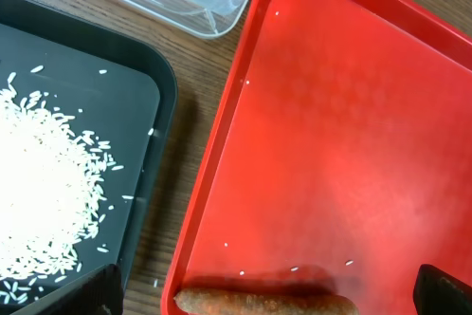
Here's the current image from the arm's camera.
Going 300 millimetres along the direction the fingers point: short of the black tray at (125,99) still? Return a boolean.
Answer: false
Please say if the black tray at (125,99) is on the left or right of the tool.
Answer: left
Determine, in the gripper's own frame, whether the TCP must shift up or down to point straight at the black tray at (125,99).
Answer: up
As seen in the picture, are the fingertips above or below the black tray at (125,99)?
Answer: below
